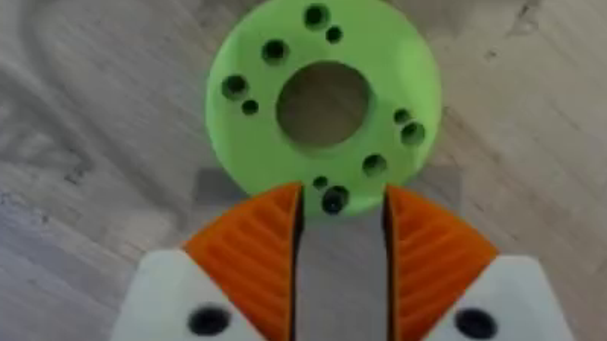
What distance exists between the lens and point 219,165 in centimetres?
22.6

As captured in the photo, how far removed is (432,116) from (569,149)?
0.072 m

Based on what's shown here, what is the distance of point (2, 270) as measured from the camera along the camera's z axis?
0.771 ft

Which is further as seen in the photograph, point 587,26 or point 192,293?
point 587,26

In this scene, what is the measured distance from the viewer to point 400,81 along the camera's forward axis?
202 mm

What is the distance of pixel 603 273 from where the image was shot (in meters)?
0.260

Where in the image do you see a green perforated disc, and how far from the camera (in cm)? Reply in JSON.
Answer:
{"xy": [323, 101], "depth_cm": 21.7}

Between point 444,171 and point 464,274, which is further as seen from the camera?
point 444,171

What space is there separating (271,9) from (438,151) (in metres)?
0.092

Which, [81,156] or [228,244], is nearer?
[228,244]

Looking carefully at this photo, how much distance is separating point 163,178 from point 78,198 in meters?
0.035

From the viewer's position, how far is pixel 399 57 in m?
0.199

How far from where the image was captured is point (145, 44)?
0.207 meters

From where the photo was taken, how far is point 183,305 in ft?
0.404

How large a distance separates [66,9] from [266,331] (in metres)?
0.145

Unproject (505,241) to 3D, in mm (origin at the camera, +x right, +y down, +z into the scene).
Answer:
(92, 32, 249)

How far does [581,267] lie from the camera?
0.257m

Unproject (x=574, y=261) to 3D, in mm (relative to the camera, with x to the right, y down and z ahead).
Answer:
(127, 42, 256)
